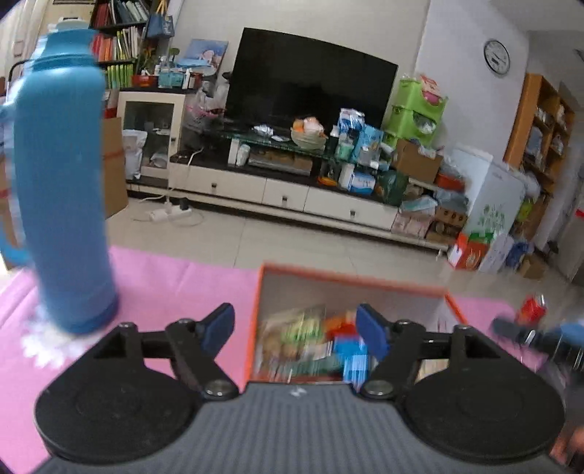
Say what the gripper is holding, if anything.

nothing visible

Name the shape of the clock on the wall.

round

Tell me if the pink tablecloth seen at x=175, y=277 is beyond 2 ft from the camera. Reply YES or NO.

NO

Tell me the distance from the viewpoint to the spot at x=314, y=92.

The depth is 5.0 ft.

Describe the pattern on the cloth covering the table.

It is pink with blurry whitish patches.

